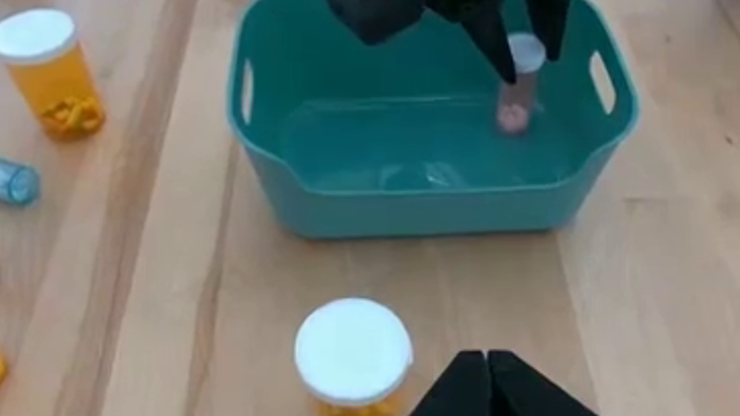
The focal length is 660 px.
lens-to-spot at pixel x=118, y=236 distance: 37.8 cm.
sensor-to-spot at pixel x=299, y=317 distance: 33.9 cm.
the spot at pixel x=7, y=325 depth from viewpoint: 34.0 cm.
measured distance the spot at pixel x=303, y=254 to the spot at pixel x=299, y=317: 4.1 cm.
